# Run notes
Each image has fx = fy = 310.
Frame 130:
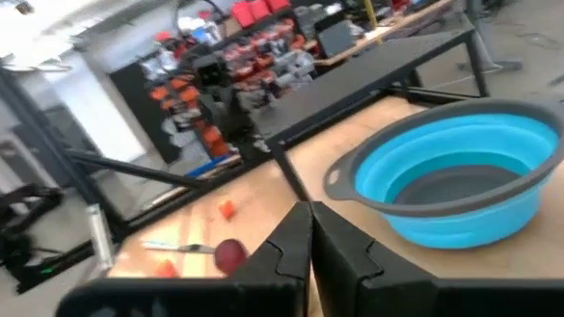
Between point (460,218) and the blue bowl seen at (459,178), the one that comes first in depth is point (460,218).
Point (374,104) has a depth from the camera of 0.747 m.
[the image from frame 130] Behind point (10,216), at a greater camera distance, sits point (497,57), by 2.077 m.
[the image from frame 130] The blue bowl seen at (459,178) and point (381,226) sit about 0.108 m from each other.
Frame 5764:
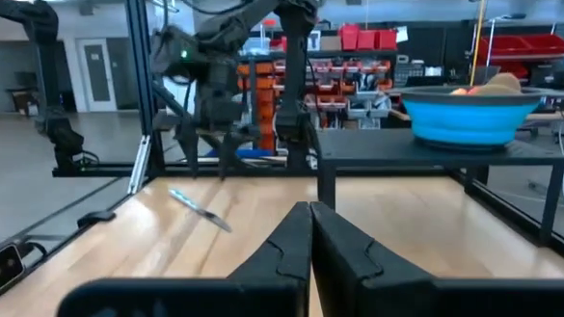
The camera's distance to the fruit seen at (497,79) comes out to 0.484 m.
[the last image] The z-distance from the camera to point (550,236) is 0.445 m.
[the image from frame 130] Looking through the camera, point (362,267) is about 0.062 m away.
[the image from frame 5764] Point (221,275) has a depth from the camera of 0.406 m.
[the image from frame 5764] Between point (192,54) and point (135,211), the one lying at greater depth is point (135,211).
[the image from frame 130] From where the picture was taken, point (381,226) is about 0.373 m away.
